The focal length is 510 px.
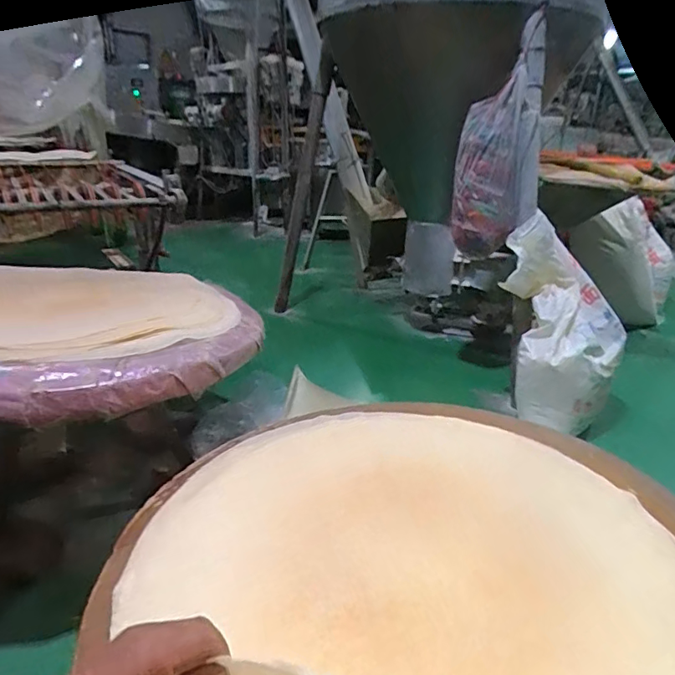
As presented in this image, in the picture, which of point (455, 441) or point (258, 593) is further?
point (455, 441)

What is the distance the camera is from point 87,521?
3.690ft

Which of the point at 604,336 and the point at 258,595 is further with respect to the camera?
the point at 604,336

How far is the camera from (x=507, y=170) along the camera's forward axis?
141.9 centimetres

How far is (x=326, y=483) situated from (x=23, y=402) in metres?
0.444

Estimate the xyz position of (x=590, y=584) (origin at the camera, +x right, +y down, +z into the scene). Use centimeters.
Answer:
(27.2, 26.5, 54.7)

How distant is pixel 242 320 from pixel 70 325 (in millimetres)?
344

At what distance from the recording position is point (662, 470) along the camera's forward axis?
1.448 m

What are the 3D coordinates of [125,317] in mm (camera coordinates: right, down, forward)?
(-387, -37, 942)

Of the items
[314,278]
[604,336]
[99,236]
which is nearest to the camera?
[604,336]

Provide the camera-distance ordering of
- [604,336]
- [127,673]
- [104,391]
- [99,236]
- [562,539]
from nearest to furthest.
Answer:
1. [127,673]
2. [562,539]
3. [104,391]
4. [604,336]
5. [99,236]

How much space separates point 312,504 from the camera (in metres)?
0.691

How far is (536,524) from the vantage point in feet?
2.065

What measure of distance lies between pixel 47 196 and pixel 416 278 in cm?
131.5

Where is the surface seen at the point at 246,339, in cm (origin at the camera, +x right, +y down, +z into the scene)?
(-18.3, 0.3, 103.1)

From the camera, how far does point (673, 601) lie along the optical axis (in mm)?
547

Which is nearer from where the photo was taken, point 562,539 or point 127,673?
point 127,673

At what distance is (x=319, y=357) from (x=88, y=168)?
3.886ft

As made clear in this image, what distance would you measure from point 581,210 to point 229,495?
1.408 m

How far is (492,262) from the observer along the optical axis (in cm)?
193.6

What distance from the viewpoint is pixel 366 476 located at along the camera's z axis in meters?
0.744

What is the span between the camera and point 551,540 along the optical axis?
1.968ft

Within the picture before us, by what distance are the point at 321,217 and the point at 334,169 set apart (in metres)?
0.300
